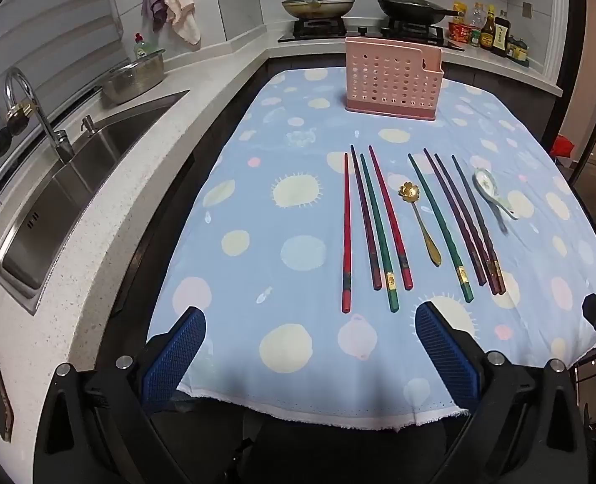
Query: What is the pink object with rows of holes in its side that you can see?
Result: It is a pink plastic basket, possibly for holding utensils.
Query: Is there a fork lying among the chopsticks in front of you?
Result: No, there isn't.
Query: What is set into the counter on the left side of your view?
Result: A metal sink
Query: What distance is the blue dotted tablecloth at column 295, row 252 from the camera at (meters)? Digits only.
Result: 0.271
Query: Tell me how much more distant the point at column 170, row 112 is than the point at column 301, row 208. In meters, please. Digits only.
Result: 0.120
